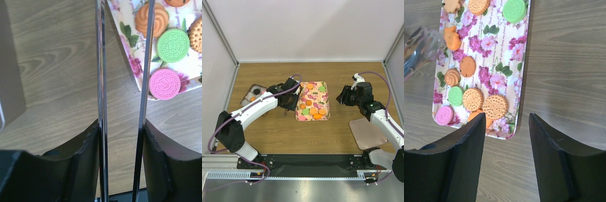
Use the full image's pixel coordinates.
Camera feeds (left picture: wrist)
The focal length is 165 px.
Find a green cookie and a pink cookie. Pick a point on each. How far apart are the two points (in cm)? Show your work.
Green cookie: pixel (173, 44), depth ≈ 21.8 cm
Pink cookie: pixel (164, 83), depth ≈ 23.3 cm
Difference in the image plane ≈ 5.0 cm
Depth difference = 23.3 - 21.8 = 1.5 cm
Straight-line distance = √(difference in the image plane² + depth difference²) = √(5.0² + 1.5²) = 5.2 cm
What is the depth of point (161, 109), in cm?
26.9
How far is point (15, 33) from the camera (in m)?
0.226
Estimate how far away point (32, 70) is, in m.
0.246
